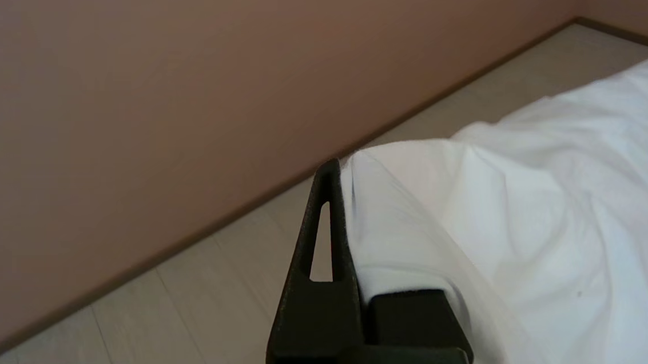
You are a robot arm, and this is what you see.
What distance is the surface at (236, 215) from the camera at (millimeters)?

Around 1246 millimeters

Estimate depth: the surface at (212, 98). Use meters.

Around 0.941 meters

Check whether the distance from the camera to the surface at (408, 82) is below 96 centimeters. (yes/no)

No

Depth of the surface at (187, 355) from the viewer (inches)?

Around 39.1 inches

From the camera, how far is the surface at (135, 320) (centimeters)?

Around 107.4 centimeters

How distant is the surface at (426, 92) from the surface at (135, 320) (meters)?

Around 1.325 meters

